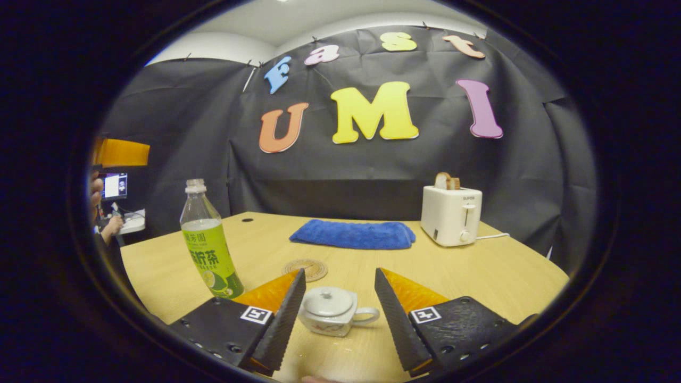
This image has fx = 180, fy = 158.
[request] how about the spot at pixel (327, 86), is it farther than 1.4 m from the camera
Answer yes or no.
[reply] No
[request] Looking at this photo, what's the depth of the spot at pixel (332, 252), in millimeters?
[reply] Around 427 mm.
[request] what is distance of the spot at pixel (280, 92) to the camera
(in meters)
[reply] Around 0.761 m.
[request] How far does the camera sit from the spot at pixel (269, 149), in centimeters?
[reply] About 84.1 cm.
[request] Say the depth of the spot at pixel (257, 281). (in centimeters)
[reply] About 28.5 cm from the camera.
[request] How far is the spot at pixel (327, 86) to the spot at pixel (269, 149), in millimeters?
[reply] Somewhere around 478 mm.
